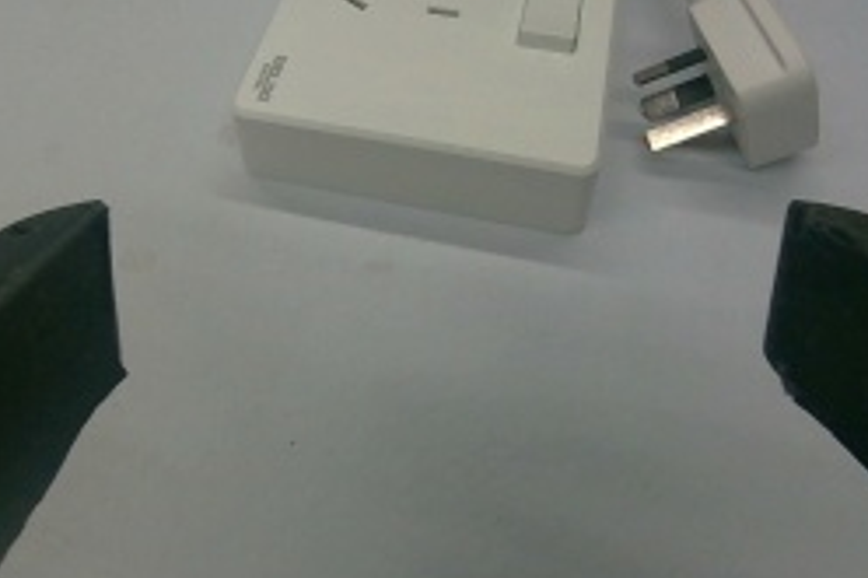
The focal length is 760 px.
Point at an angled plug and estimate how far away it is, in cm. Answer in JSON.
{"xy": [754, 92], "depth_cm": 16.5}
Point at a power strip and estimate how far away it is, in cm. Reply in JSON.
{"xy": [425, 92], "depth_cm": 17.8}
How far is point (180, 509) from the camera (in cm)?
14.9
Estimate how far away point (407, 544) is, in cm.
14.3
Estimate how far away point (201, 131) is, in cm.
20.6
